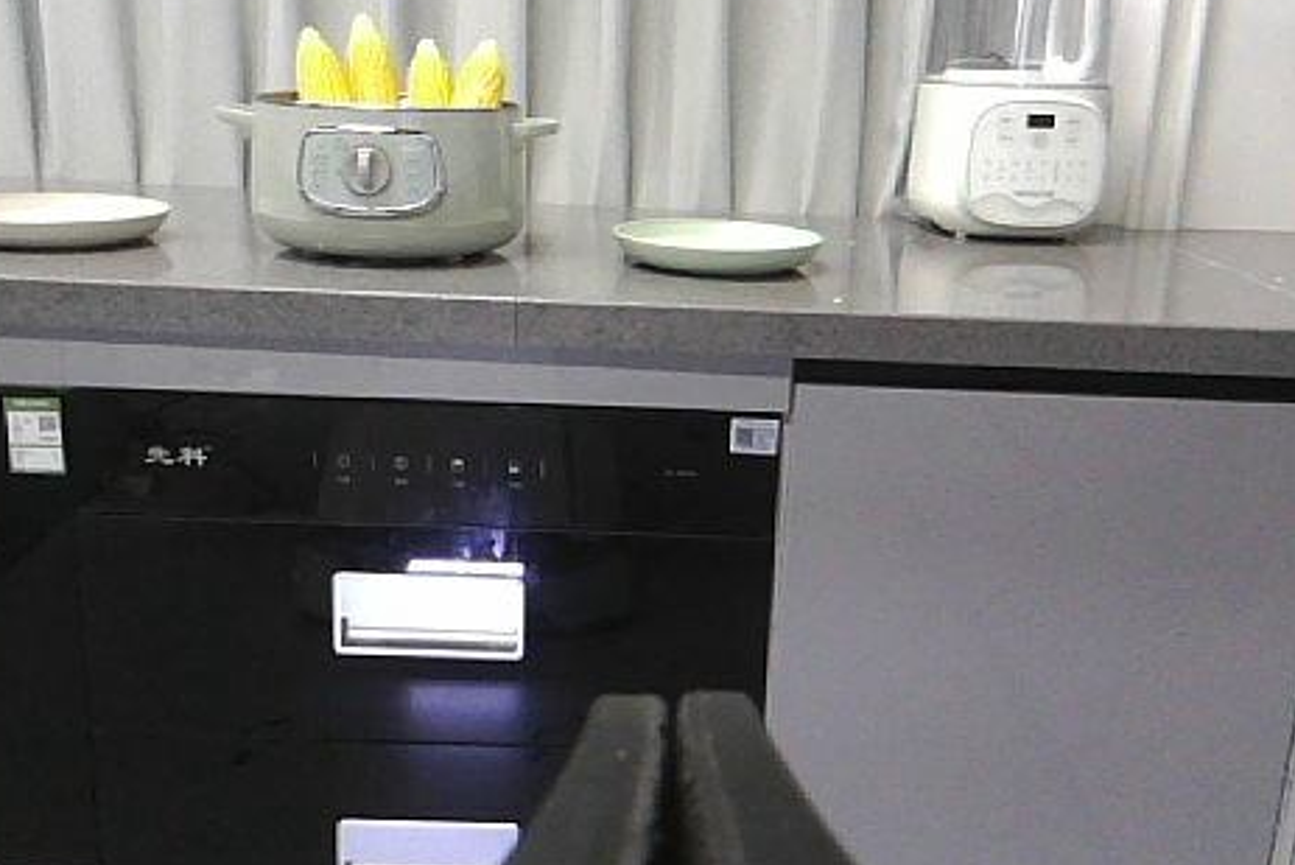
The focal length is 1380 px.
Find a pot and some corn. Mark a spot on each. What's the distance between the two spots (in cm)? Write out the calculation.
Pot: at (362, 183), depth ≈ 124.1 cm
Corn: at (482, 85), depth ≈ 128.8 cm
Gap in the image plane ≈ 14.2 cm
Depth gap = 128.8 − 124.1 = 4.7 cm
Distance = √(gap in the image plane² + depth gap²) = √(14.2² + 4.7²) = 15.0 cm
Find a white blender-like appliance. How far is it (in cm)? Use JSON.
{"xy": [1016, 99], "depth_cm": 148.0}
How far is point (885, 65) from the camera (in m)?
1.68
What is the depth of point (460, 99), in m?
1.28
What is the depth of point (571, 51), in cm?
168.3
